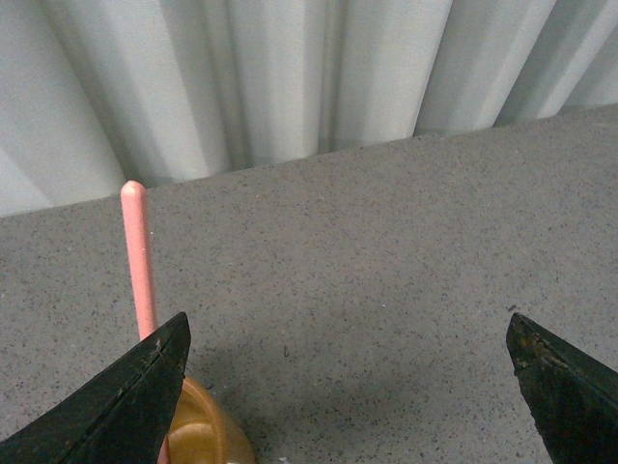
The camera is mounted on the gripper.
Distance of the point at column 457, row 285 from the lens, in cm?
35.8 centimeters
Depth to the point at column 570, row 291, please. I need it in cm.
35.8 centimeters
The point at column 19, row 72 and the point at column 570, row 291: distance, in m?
0.503 meters
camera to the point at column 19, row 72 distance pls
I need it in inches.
11.4 inches
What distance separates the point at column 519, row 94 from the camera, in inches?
20.1 inches
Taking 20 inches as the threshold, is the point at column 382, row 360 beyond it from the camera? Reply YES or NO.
NO
